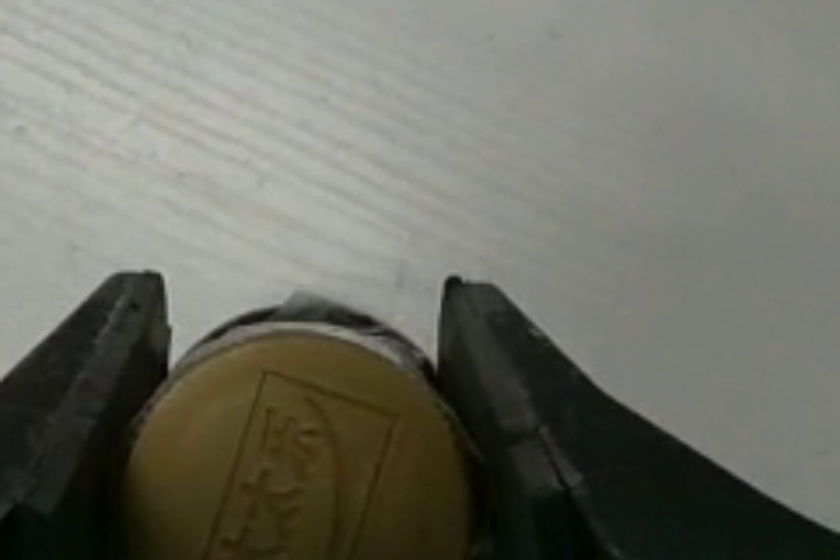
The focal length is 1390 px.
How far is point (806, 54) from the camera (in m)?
0.260
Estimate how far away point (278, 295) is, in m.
0.256
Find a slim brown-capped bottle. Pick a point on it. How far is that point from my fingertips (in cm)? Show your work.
Where the fingertips would meet: pixel (299, 307), depth ≈ 14.9 cm
Slim brown-capped bottle: pixel (295, 505), depth ≈ 10.4 cm
Ahead = object depth - fingertip depth = 10.4 - 14.9 = -4.5 cm
Right of the fingertips ≈ 0.0 cm
Down from the fingertips ≈ 0.9 cm
Total distance = √(ahead² + right² + down²) = √((-4.5)² + 0.0² + 0.9²) = 4.6 cm
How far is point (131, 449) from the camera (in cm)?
10.7
